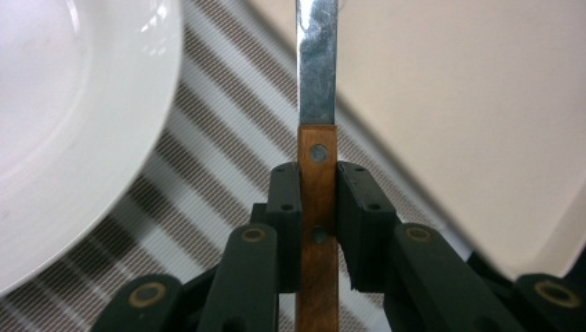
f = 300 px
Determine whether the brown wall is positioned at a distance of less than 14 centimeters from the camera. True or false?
Not in the image.
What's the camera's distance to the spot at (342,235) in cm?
8.7
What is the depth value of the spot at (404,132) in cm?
17.9
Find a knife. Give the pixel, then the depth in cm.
(317,208), 9.3 centimeters
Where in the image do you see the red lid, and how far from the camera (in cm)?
No red lid in view.
